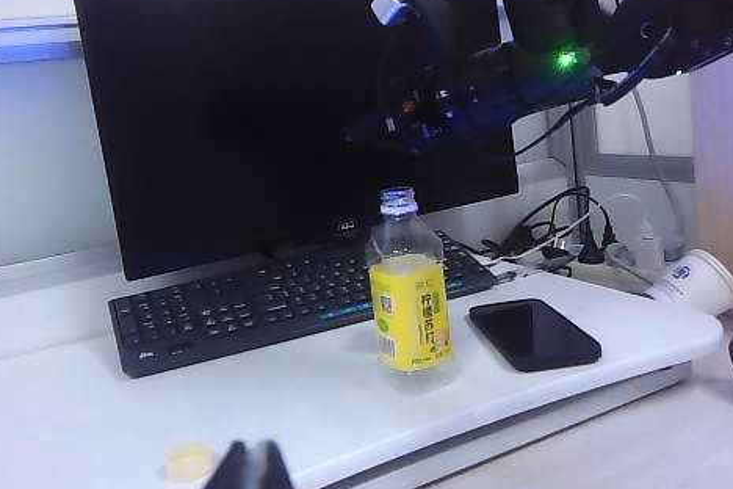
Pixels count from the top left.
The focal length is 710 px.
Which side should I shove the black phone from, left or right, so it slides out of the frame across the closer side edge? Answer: left
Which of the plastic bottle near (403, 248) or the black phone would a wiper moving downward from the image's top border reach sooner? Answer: the plastic bottle
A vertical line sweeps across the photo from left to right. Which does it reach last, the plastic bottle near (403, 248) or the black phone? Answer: the black phone
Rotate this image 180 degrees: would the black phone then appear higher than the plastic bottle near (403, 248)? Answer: yes
